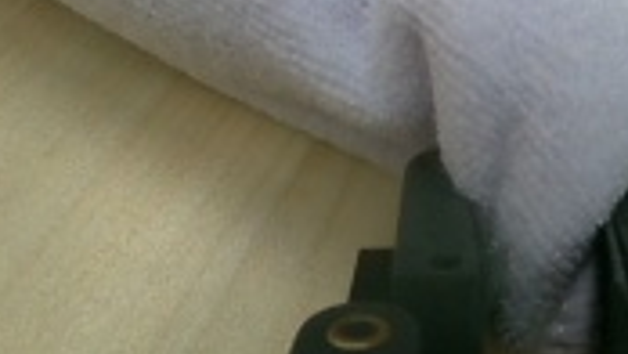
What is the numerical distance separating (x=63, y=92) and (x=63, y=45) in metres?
0.012

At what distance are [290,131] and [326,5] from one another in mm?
22

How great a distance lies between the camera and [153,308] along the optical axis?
0.117 m

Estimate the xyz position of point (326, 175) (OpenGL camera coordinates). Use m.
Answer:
(0.002, 0.000, -0.110)

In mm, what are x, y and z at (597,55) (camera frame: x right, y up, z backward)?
(33, 14, -86)

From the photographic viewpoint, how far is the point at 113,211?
12.2 centimetres

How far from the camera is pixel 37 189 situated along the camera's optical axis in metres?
0.122

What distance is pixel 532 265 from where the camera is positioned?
0.089 metres

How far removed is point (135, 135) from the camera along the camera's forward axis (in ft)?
0.407

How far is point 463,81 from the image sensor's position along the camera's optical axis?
0.088m

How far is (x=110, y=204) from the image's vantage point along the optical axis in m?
0.122

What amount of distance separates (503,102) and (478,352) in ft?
0.094

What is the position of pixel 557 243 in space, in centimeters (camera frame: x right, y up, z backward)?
(2.8, -0.8, -8.8)

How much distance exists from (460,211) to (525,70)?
0.018 m

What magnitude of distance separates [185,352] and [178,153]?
2.8cm

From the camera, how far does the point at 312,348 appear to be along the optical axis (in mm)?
69

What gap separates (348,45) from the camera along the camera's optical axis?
3.85 inches
